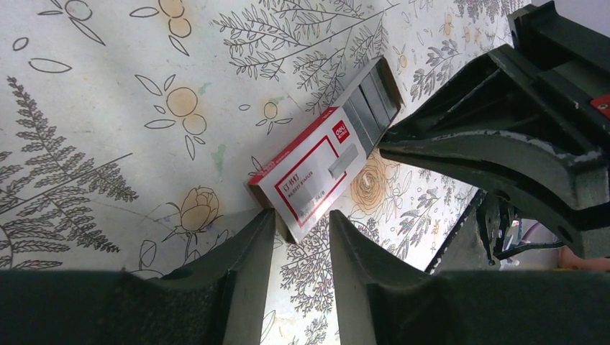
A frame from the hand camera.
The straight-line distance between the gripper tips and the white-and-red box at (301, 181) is 1.6cm.
